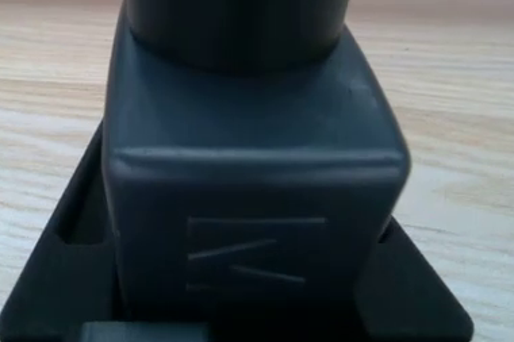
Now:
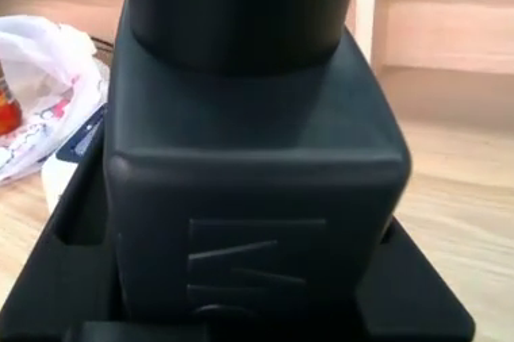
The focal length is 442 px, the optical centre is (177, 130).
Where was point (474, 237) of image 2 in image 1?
hidden
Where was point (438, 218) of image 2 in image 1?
hidden
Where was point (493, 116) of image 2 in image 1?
hidden
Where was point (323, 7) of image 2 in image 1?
on the gripper
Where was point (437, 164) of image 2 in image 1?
hidden
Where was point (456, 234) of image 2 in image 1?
hidden
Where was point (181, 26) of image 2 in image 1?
on the gripper
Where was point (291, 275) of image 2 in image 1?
on the gripper
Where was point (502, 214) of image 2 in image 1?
hidden
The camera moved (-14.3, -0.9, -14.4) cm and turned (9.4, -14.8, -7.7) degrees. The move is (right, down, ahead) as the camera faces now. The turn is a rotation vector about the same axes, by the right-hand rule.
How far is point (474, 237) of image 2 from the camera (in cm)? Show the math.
Same point in image 1: hidden, so can't triangulate
Depth by eye ≈ 29.7 cm
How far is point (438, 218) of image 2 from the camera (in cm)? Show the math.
Same point in image 1: hidden, so can't triangulate
Depth by eye ≈ 31.8 cm
